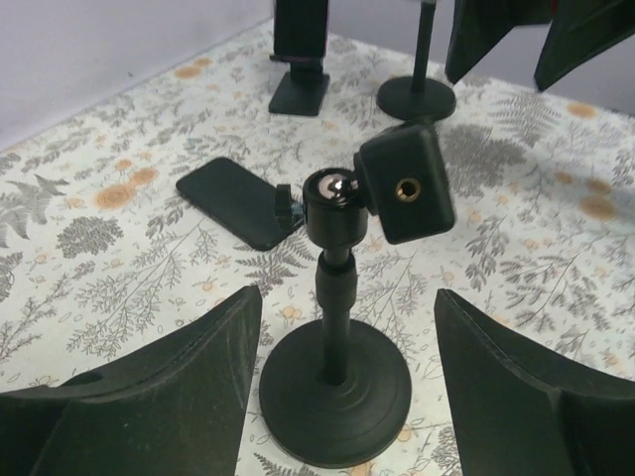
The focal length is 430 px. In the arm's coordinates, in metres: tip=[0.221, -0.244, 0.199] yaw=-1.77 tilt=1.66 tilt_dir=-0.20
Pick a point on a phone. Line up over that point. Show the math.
Phone: pixel (229, 193)
Going straight down, the gripper lands at: (347, 473)
Offset right in the image ≈ -0.130 m
Offset up in the image ≈ 0.270 m
Image right, in the arm's axes = (cos(yaw), sin(yaw)) = (cos(-1.77), sin(-1.77)) = (-0.198, -0.980)
Image up, in the arm's axes = (-sin(yaw), cos(yaw)) = (0.980, -0.198)
Move = offset right * image right + offset up * image up = -0.130 * (-0.198, -0.980) + 0.270 * (0.980, -0.198) = (0.290, 0.074) m
Goal = tip + move = (0.221, -0.244) + (0.290, 0.074) = (0.511, -0.170) m
Distance to move = sqrt(0.290^2 + 0.074^2) = 0.299 m
Lined up to begin with (within 0.02 m)? 0.299 >= 0.02, so no
